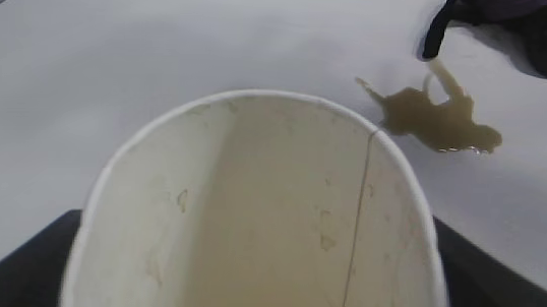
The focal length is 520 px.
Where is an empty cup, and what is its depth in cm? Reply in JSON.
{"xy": [253, 228], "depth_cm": 16.3}
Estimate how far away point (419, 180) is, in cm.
28.3
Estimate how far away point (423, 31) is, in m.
0.351
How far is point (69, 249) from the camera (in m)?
0.104
